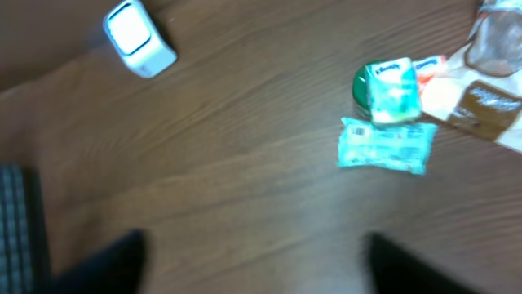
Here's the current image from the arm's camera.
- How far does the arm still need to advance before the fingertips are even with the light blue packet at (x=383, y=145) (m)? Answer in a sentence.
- Depth-wise, along the approach, the light blue packet at (x=383, y=145) lies in front of the fingers by 0.280 meters.
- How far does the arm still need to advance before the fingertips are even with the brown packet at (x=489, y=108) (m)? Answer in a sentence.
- Depth-wise, along the approach, the brown packet at (x=489, y=108) lies in front of the fingers by 0.264 meters.
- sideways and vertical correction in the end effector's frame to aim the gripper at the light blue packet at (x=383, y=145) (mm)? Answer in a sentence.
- Move the gripper 180 millimeters to the right and 88 millimeters down.
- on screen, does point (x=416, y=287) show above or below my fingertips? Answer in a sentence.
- Point (x=416, y=287) appears below the fingertips in the photo.
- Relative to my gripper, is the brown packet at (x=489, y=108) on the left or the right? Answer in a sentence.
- For alignment with the brown packet at (x=489, y=108), the direction of travel is right.
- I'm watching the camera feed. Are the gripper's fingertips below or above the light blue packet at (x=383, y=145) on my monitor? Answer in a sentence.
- The gripper's fingertips appear below the light blue packet at (x=383, y=145) in the picture.
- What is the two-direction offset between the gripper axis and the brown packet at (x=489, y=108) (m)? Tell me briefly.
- Move 0.302 meters to the right and 0.027 meters down.
